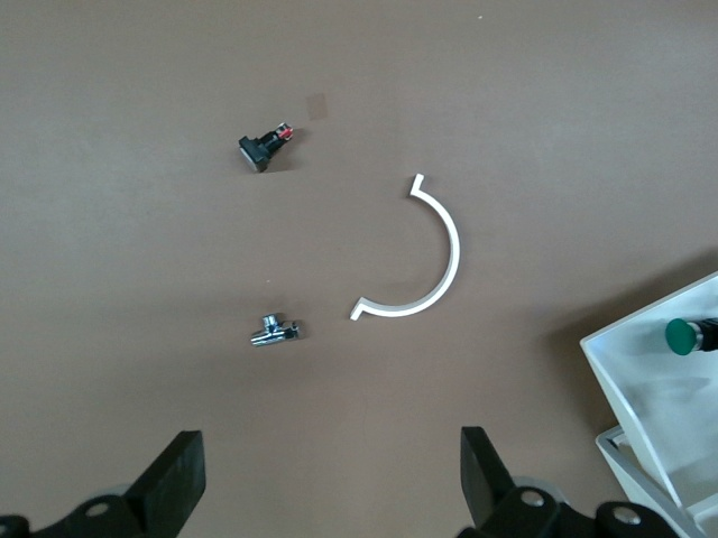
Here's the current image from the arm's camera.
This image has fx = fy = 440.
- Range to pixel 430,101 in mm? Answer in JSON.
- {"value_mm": 518}
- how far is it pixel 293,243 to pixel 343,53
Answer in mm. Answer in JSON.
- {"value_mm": 236}
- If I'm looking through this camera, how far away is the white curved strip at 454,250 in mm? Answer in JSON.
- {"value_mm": 529}
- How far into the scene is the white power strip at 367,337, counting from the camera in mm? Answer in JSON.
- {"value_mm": null}
